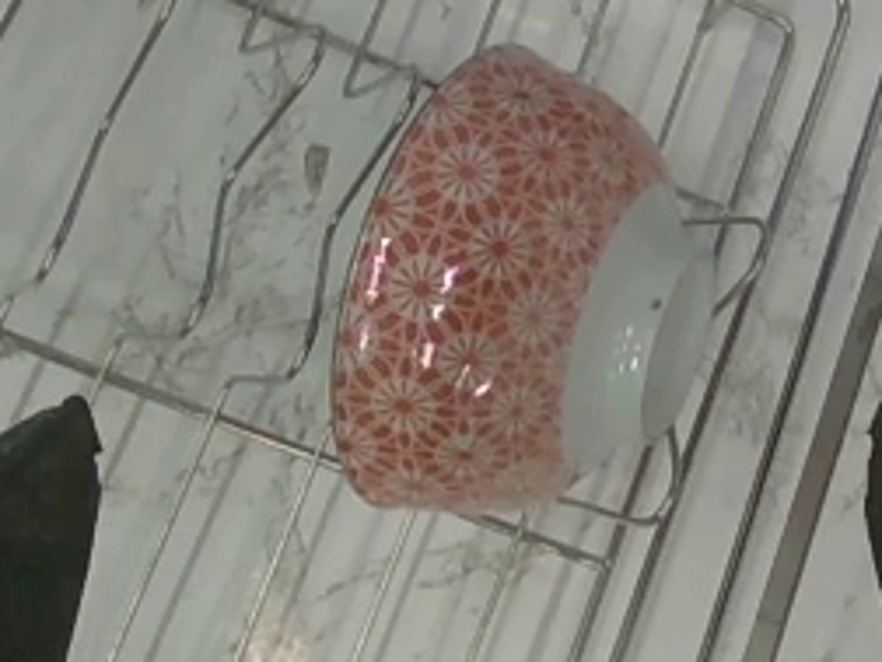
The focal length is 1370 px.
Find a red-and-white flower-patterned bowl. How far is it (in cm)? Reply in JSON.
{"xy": [526, 288], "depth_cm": 28.2}
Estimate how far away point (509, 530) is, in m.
0.401
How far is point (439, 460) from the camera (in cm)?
29.6
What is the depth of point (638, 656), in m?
0.408
